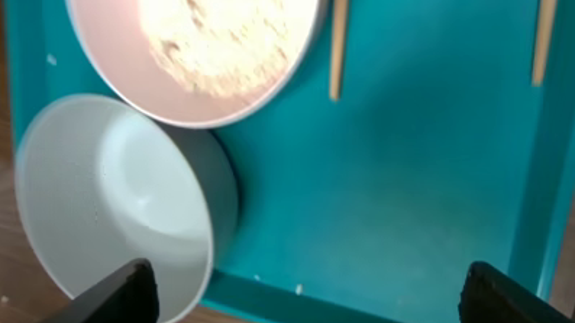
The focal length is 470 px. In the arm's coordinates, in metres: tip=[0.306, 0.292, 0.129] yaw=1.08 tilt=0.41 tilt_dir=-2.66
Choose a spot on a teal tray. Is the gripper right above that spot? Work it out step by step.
Teal tray: at (409, 180)
Where the gripper would land: (405, 137)
Offset right in the image ≈ 0.002 m
Offset up in the image ≈ -0.021 m
Image right, in the arm's axes = (cos(yaw), sin(yaw)) = (cos(1.08), sin(1.08)) = (0.471, 0.882)
Image up, in the arm's axes = (-sin(yaw), cos(yaw)) = (-0.882, 0.471)
Move = offset right * image right + offset up * image up = 0.002 * (0.471, 0.882) + (-0.021) * (-0.882, 0.471) = (0.019, -0.008) m
Goal = tip + move = (0.306, 0.292) + (0.019, -0.008) = (0.325, 0.284) m
Length of the move = sqrt(0.019^2 + (-0.008)^2) = 0.021 m
Lined up (within 0.02 m)? 0.021 >= 0.02, so no
